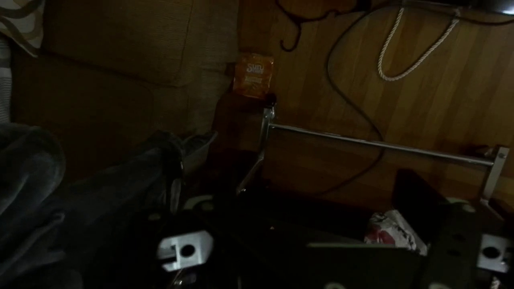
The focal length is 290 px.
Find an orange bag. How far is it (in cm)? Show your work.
Position in the image: (253, 76)
Edges: (249, 97), (256, 53)
Size in pixels = sqrt((256 - 249)**2 + (97 - 53)**2) = 45 px
Real size ~ 14.8 cm
Depth = focal length * real size / size in pixels = 290 * 14.8 / 45 = 95.4 cm
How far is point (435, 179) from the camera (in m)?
0.992
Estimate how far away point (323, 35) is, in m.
0.946
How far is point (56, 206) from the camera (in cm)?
30.9
